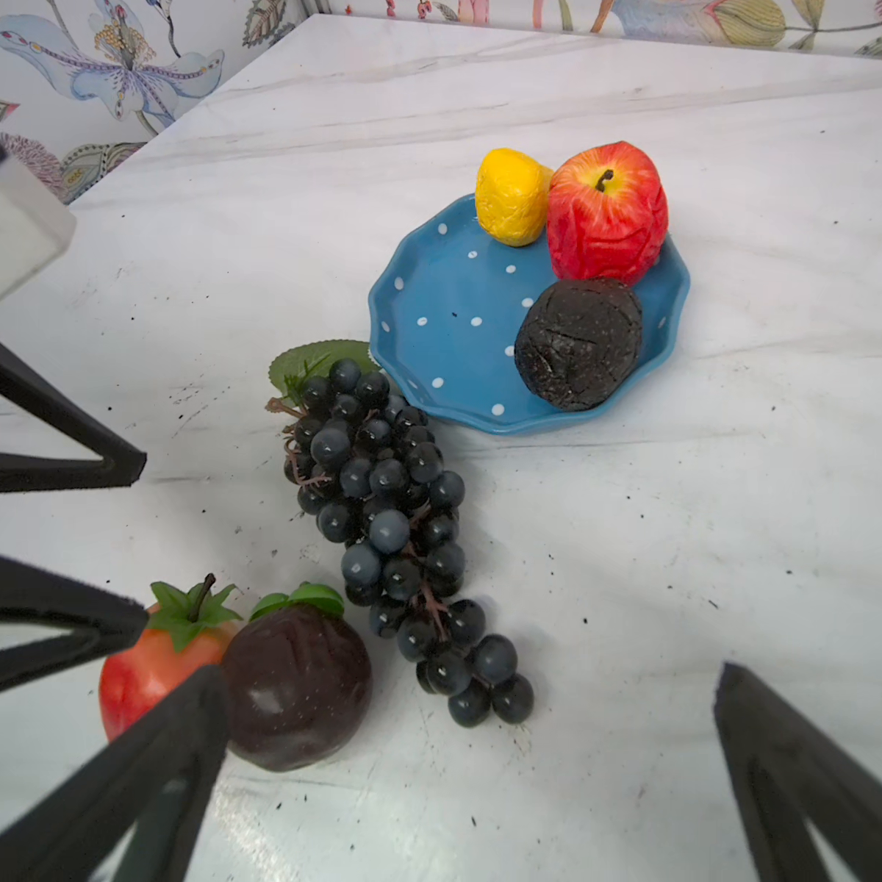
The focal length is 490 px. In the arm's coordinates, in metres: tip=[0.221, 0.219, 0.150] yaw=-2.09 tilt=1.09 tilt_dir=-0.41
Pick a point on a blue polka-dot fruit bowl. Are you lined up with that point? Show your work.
Blue polka-dot fruit bowl: pixel (453, 322)
Going straight down, the gripper lands at: (538, 753)
Offset right in the image ≈ -0.039 m
Offset up in the image ≈ 0.223 m
Image right, in the arm's axes = (cos(yaw), sin(yaw)) = (cos(-2.09), sin(-2.09)) = (-0.496, -0.868)
Image up, in the arm's axes = (-sin(yaw), cos(yaw)) = (0.868, -0.496)
Move = offset right · image right + offset up · image up = -0.039 · (-0.496, -0.868) + 0.223 · (0.868, -0.496) = (0.213, -0.077) m
Goal = tip + move = (0.221, 0.219) + (0.213, -0.077) = (0.434, 0.142) m
Length of the move = √(0.213² + (-0.077)²) = 0.226 m
Lined up (within 0.02 m)? 0.226 ≥ 0.02, so no
